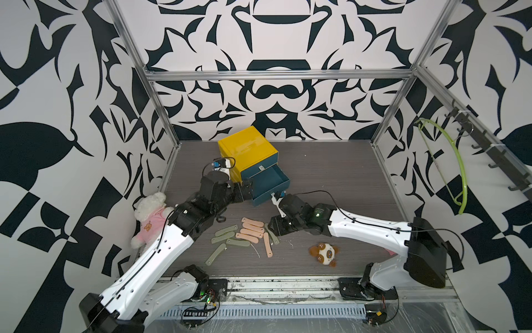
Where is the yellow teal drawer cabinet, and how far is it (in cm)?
(256, 160), 85.5 cm
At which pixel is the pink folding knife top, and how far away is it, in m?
(251, 221), 0.917 m
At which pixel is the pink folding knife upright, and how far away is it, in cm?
(268, 249), 84.4 cm
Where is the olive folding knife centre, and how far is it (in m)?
(236, 242), 0.864 m
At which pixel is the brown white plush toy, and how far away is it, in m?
(325, 253), 0.807 m
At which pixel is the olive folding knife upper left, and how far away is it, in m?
(220, 231), 0.885 m
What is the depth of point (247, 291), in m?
0.77
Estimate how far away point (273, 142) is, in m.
1.28
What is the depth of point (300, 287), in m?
0.77
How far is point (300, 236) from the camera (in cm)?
88.8
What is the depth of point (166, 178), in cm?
112.6
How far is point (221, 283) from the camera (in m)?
0.77
